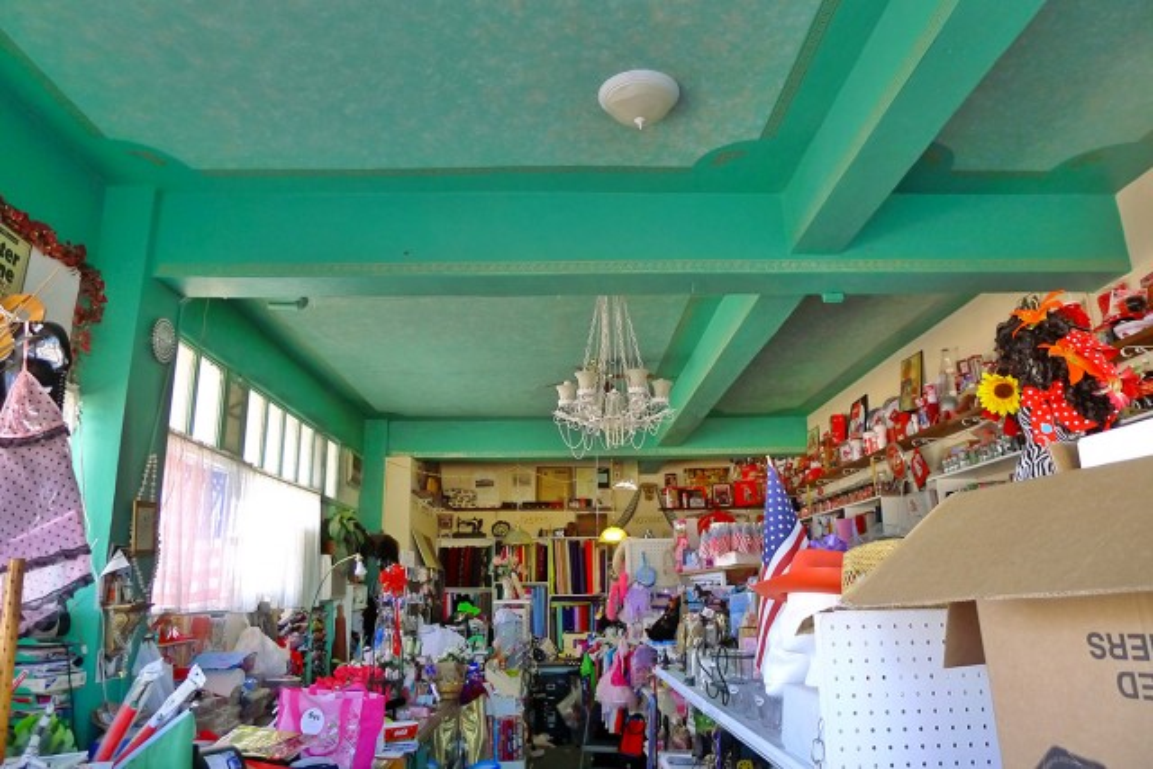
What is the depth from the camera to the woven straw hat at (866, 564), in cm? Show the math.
Edges: (841, 585), (900, 538)
Physical size across the view ≈ 15.6 cm
Size in pixels = √((900 - 841)² + (585 - 538)²) = 75 px
Focal length ≈ 800 px
Depth = focal length · physical size / size in pixels = 800 · 15.6 / 75 = 166.4 cm
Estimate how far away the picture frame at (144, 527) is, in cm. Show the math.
Edges: (145, 500), (142, 556)
Physical size across the view ≈ 26.0 cm
Size in pixels = √((145 - 142)² + (556 - 500)²) = 56 px
Depth = focal length · physical size / size in pixels = 800 · 26.0 / 56 = 371.4 cm
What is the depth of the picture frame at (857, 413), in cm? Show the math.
Edges: (862, 395), (857, 437)
Physical size across the view ≈ 37.5 cm
Size in pixels = √((862 - 857)² + (437 - 395)²) = 42 px
Depth = focal length · physical size / size in pixels = 800 · 37.5 / 42 = 714.3 cm
